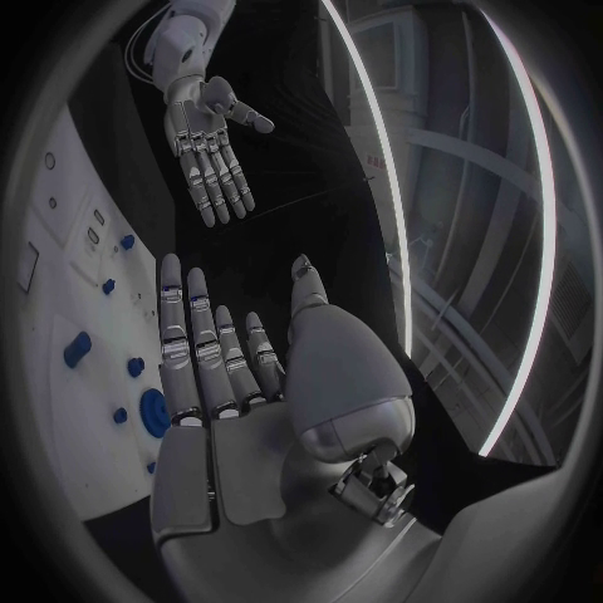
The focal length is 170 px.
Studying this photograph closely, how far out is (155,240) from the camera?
0.35m
